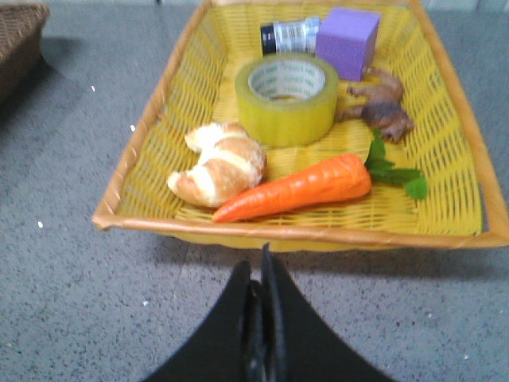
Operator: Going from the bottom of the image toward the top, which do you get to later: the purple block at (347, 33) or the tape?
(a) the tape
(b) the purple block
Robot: (b)
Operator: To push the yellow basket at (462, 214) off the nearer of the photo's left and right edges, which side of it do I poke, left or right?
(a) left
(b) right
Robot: (a)
